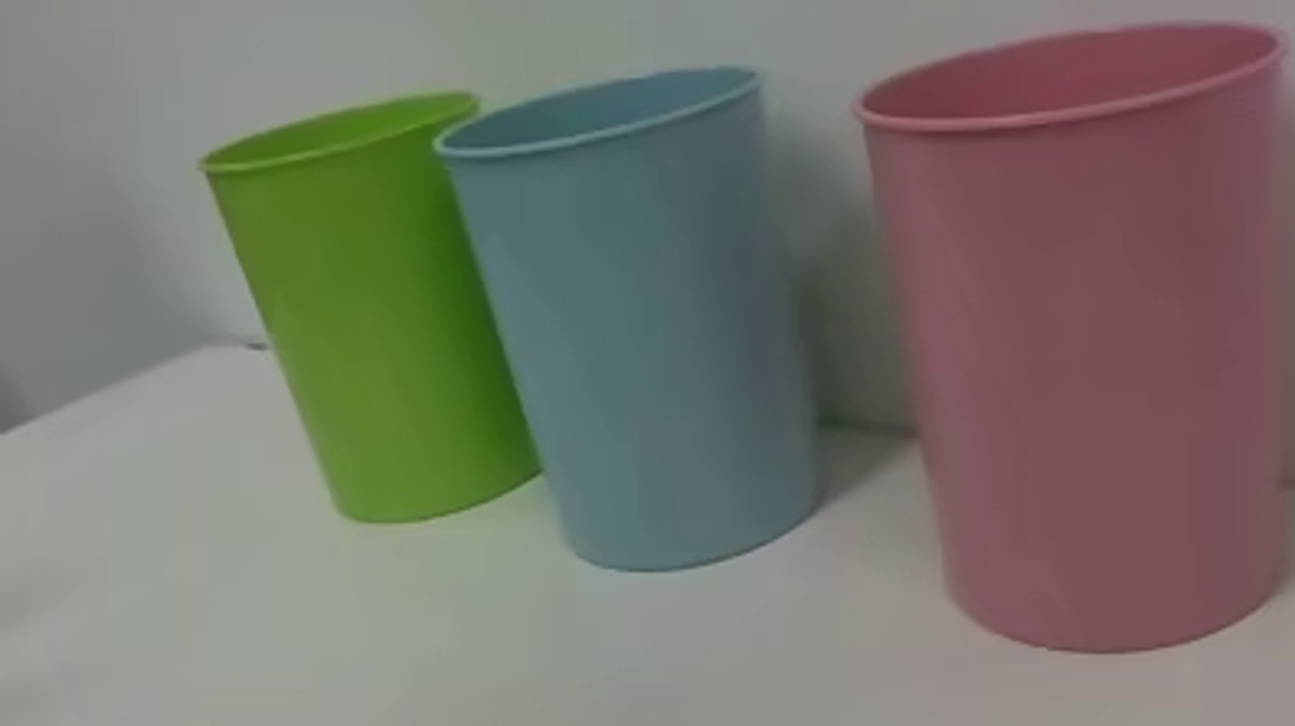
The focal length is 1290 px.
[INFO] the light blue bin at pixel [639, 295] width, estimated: 0.14 m
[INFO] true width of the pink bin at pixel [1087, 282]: 0.14 m
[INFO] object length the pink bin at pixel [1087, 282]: 0.27 m
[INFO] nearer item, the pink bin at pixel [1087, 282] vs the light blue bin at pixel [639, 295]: the pink bin
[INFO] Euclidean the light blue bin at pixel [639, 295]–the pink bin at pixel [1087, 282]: 0.22 m
